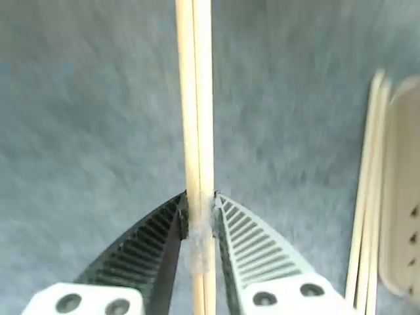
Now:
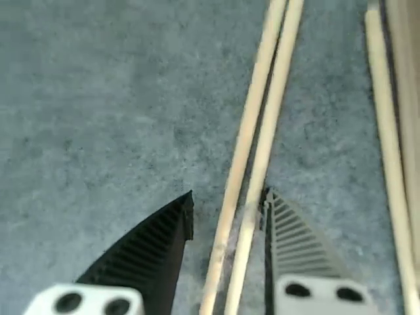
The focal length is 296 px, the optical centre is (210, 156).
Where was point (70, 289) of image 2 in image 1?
on the gripper
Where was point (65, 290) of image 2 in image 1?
on the gripper
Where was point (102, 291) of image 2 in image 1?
on the gripper
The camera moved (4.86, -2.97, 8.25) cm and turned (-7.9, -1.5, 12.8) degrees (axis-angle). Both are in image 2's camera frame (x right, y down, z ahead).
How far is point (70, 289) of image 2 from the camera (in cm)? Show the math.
Same point in image 1: it moves with the camera, so can't triangulate
Depth by eye: about 7.5 cm
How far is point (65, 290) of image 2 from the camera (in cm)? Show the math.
Same point in image 1: it moves with the camera, so can't triangulate
Depth by eye: about 7.5 cm
